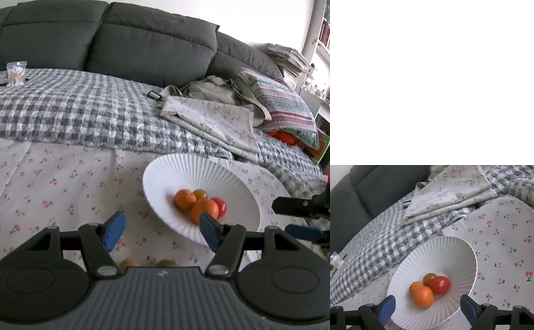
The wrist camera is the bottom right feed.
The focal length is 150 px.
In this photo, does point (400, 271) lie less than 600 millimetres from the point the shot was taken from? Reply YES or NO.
YES

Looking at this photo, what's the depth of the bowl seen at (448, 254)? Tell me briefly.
Close to 319 millimetres.

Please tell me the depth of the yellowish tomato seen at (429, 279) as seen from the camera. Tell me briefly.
Roughly 298 millimetres from the viewpoint.

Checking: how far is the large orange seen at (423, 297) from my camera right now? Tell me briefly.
About 251 millimetres.

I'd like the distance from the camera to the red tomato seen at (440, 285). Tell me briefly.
The depth is 265 millimetres.

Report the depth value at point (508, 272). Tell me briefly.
It's roughly 225 millimetres from the lens.

